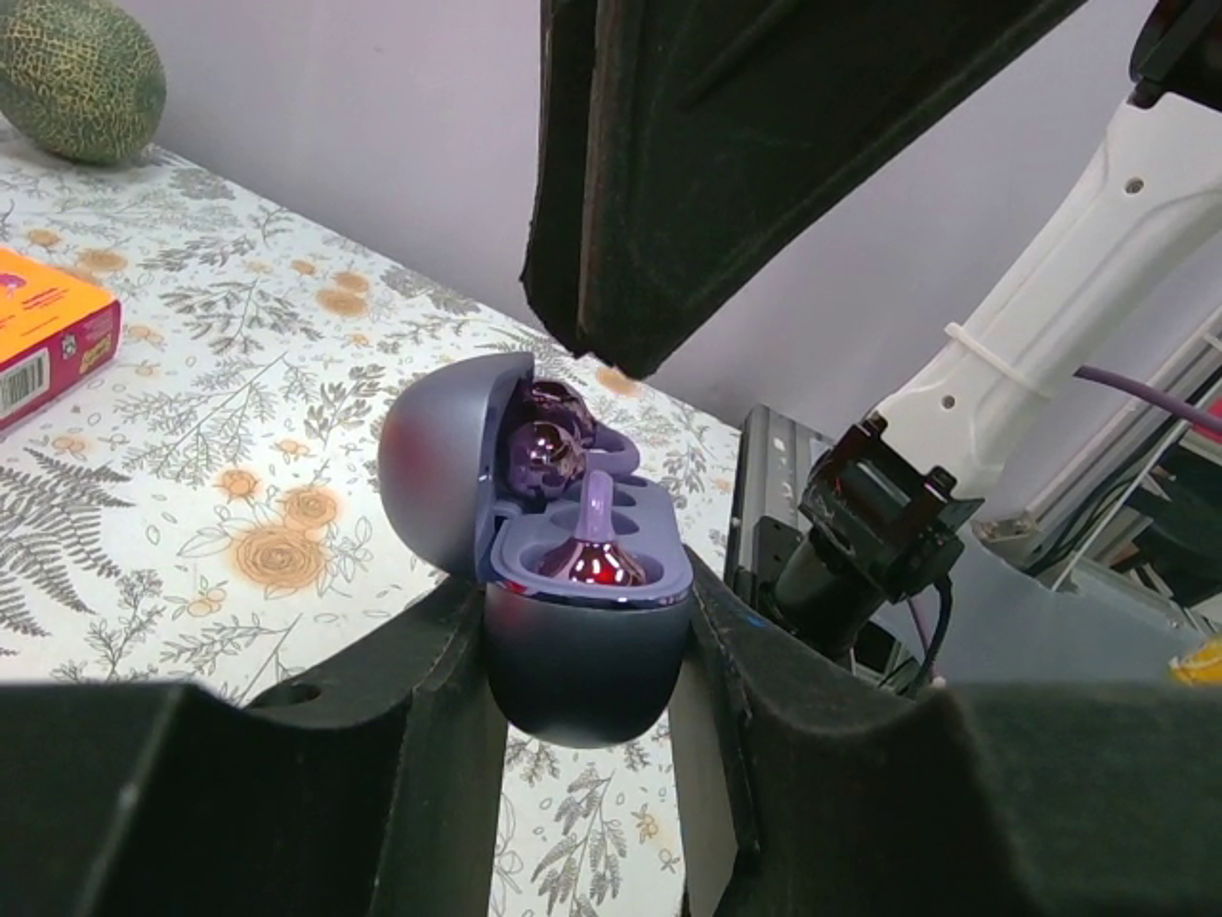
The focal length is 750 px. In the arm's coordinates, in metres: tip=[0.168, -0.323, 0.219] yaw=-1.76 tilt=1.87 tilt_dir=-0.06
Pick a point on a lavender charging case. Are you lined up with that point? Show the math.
Lavender charging case: pixel (583, 658)
Where the gripper would land if lowered vertically: below the picture
Gap right in the picture ≈ -0.009 m
Gap up in the picture ≈ -0.054 m (measured parallel to the ground, though from here the point appears above the landing spot)
Picture right, in the arm's axes = (cos(yaw), sin(yaw)) = (cos(-1.76), sin(-1.76)) = (-0.188, -0.982)
Picture up, in the arm's axes = (-sin(yaw), cos(yaw)) = (0.982, -0.188)
Move = gap right × picture right + gap up × picture up = -0.009 × (-0.188, -0.982) + (-0.054) × (0.982, -0.188) = (-0.051, 0.019) m
New position = tip + move = (0.168, -0.323) + (-0.051, 0.019) = (0.117, -0.304) m
Length of the move = √((-0.051)² + 0.019²) = 0.054 m
Lined up (within 0.02 m)? 0.054 ≥ 0.02, so no
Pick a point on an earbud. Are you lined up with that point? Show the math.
Earbud: pixel (545, 459)
Where the gripper would land if lowered vertically: below the picture
Gap right in the picture ≈ -0.018 m
Gap up in the picture ≈ -0.022 m (measured parallel to the ground, though from here the point appears above the landing spot)
Picture right, in the arm's axes = (cos(yaw), sin(yaw)) = (cos(-1.76), sin(-1.76)) = (-0.188, -0.982)
Picture up, in the arm's axes = (-sin(yaw), cos(yaw)) = (0.982, -0.188)
Move = gap right × picture right + gap up × picture up = -0.018 × (-0.188, -0.982) + (-0.022) × (0.982, -0.188) = (-0.018, 0.022) m
New position = tip + move = (0.168, -0.323) + (-0.018, 0.022) = (0.150, -0.301) m
Length of the move = √((-0.018)² + 0.022²) = 0.028 m
Lined up (within 0.02 m)? 0.028 ≥ 0.02, so no
